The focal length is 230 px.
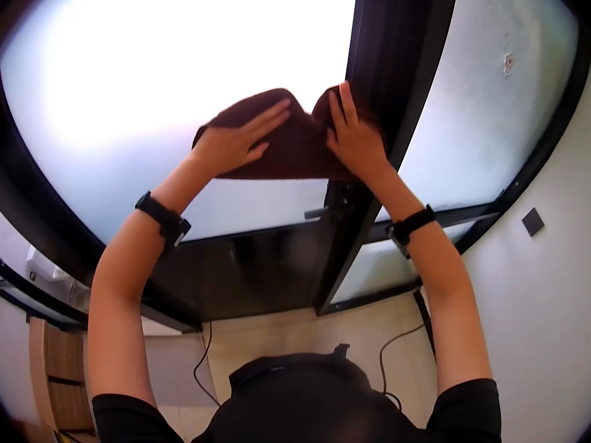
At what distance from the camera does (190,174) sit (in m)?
0.281

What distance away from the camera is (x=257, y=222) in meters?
0.540

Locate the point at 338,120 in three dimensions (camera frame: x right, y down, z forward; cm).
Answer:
(6.4, -15.4, 31.4)

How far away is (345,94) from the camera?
27.9 centimetres

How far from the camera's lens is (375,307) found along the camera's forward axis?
4.418 feet

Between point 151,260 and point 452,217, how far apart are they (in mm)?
832

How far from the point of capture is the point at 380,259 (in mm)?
1017

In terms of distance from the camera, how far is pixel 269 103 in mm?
289

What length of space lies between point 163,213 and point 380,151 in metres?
0.317

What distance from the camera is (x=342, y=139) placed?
12.98 inches

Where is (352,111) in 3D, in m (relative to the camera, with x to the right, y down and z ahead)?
(0.082, -0.161, 0.295)

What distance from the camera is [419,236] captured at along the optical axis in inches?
11.14

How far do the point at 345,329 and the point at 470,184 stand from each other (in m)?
1.029

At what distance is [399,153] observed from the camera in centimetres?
33.9

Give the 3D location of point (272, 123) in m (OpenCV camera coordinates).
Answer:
(-0.035, -0.147, 0.314)
